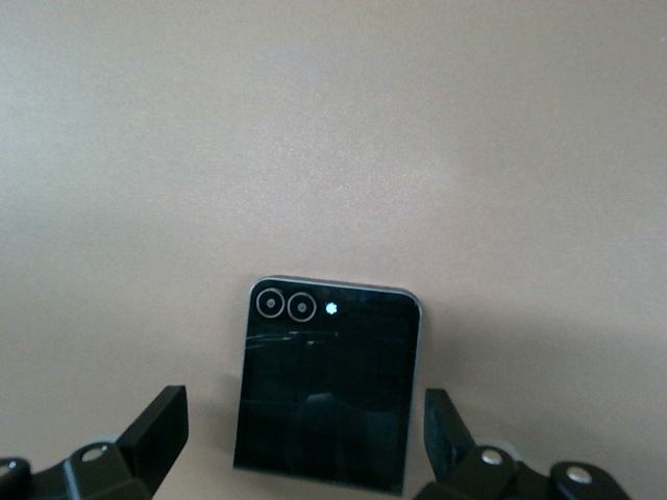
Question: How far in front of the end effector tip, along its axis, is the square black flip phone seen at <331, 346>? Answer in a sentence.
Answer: Along where the gripper points, the separation between its tips and the square black flip phone seen at <331, 346> is 0.8 cm.

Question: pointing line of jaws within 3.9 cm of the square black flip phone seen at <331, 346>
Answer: Yes.

